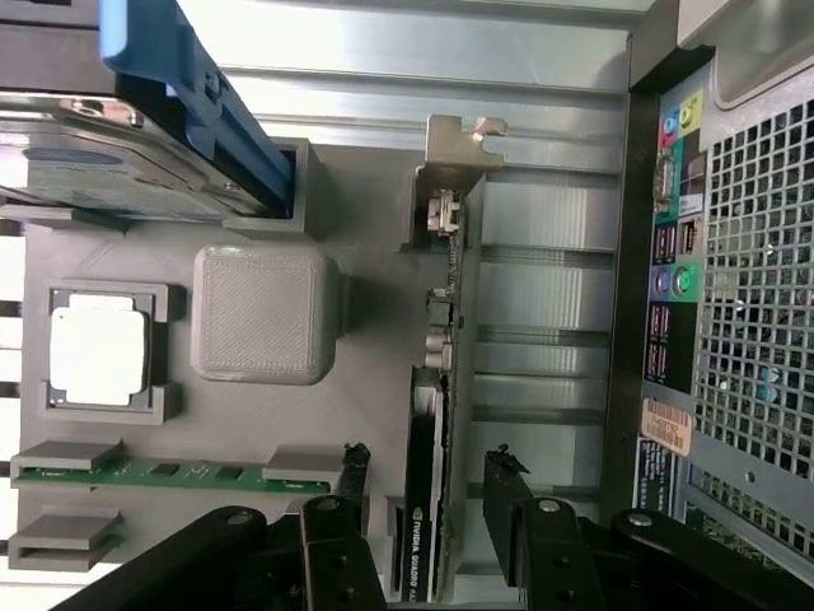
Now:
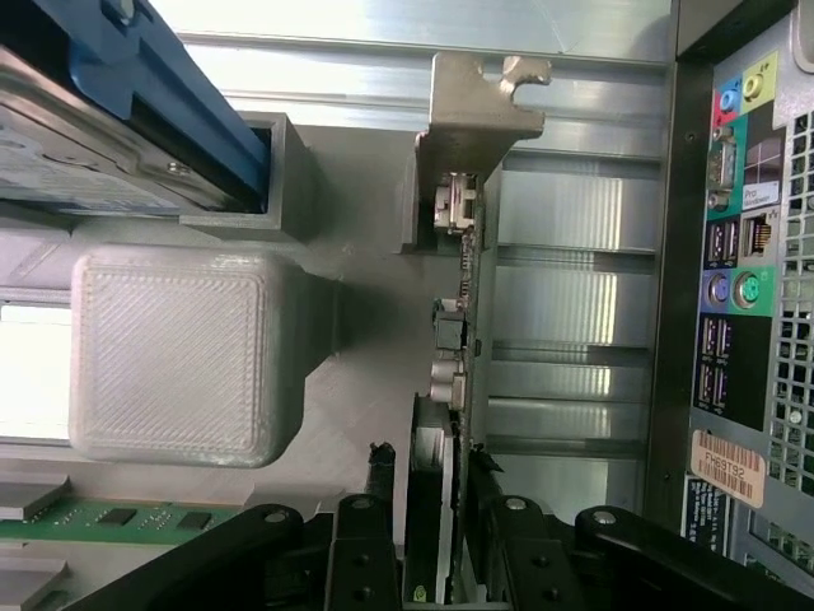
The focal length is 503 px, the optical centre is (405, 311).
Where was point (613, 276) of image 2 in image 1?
[579, 271]
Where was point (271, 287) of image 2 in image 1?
[319, 270]
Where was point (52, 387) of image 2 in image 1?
[112, 362]
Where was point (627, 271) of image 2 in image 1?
[591, 267]
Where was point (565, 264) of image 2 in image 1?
[539, 261]
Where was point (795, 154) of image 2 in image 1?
[714, 173]
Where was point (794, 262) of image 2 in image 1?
[712, 258]
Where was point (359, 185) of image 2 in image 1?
[365, 194]
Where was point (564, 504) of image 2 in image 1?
[539, 463]
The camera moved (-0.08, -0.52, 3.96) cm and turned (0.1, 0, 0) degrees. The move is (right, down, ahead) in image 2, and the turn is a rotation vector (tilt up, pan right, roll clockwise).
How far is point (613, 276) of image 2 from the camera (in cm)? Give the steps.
Match in image 1: (579, 271)
Lens distortion: small
Corrected for the turn = (579, 271) rotated by (-0.1, 0, 0) degrees = (579, 272)
Shift in x = 579 − 613 = -34 px
Pixels from centre = 579 − 405 = 174 px
Depth = (focal length × move right − pixels from centre × move ahead) / shift = (503 × (-0.08) − 174 × 3.96) / (-34) = (-40.24 − 689.04) / (-34) = -729.28 / (-34) = 21.4 cm
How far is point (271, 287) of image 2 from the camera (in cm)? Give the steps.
Match in image 1: (319, 270)
Lens distortion: small
Corrected for the turn = (319, 270) rotated by (-0.1, 0, 0) degrees = (319, 271)
Shift in x = 319 − 271 = 48 px
Pixels from centre = 319 − 405 = -86 px
Depth = (focal length × move right − pixels from centre × move ahead) / shift = (503 × (-0.08) − (-86) × 3.96) / 48 = (-40.24 − (-340.56)) / 48 = 300.32 / 48 = 6.3 cm
